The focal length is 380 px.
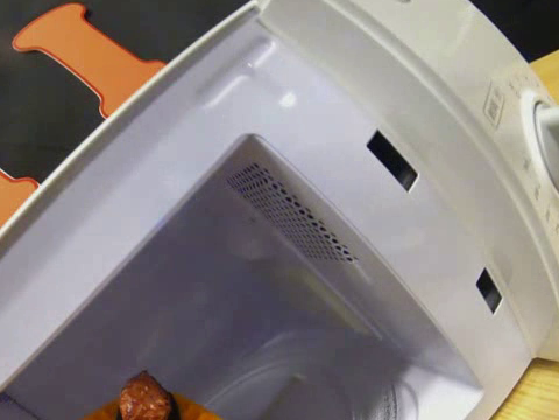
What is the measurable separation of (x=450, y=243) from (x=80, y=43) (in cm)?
65.7

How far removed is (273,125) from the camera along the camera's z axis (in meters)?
0.117

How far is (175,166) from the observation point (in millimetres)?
104

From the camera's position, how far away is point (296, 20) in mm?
110

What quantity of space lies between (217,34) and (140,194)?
68 mm

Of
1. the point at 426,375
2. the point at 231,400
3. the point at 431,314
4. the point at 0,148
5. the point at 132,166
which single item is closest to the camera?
the point at 132,166

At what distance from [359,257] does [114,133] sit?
0.103m

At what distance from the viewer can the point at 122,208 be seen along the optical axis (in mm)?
96

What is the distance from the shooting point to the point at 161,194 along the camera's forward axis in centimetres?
10.1

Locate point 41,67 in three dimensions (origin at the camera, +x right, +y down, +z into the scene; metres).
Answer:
(-0.375, -0.291, 0.494)

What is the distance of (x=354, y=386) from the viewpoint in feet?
0.732

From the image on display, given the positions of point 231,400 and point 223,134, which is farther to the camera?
point 231,400

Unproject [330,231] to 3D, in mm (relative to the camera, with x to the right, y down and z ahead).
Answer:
(20, 9, 143)

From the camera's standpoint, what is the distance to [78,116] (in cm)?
51.2

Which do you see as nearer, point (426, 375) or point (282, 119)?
point (282, 119)

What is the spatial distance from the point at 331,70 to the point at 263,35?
2.7 cm

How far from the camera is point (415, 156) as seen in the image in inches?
5.23

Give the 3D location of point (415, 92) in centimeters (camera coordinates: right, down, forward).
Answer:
(4.7, -4.1, 10.9)

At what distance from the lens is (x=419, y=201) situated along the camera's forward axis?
137 mm

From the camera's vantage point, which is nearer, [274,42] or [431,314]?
[274,42]

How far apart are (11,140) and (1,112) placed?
63 millimetres

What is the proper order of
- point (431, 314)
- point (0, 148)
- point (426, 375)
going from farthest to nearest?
point (0, 148) > point (426, 375) > point (431, 314)

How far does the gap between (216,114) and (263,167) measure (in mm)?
29
